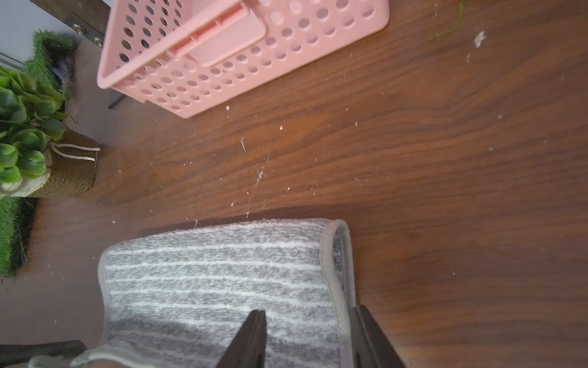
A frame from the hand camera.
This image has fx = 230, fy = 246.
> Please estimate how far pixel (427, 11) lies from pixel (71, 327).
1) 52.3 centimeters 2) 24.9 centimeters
1) 52.3 centimeters
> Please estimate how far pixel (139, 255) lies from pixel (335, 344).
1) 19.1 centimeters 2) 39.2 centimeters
1) 19.1 centimeters
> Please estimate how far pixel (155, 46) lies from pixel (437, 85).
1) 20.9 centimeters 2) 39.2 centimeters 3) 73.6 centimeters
1) 20.9 centimeters
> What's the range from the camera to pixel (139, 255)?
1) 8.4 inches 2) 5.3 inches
1) 8.4 inches
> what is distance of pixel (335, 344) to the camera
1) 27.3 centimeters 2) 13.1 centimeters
2) 13.1 centimeters
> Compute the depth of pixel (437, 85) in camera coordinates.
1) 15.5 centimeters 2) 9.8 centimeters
1) 15.5 centimeters
